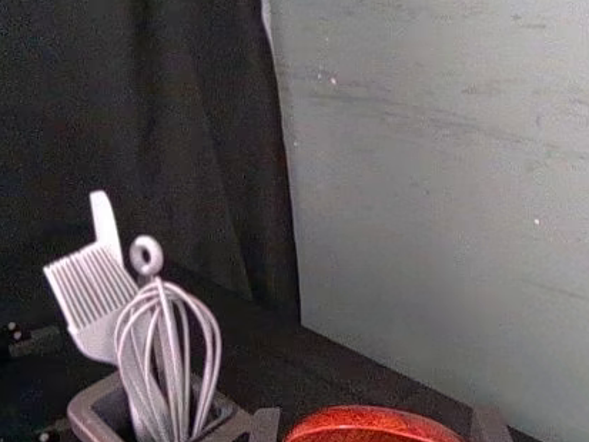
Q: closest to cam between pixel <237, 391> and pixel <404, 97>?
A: I'd say pixel <237, 391>.
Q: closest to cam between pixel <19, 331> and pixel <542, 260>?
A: I'd say pixel <19, 331>.
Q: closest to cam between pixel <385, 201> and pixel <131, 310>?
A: I'd say pixel <131, 310>.
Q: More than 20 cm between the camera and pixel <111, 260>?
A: Yes
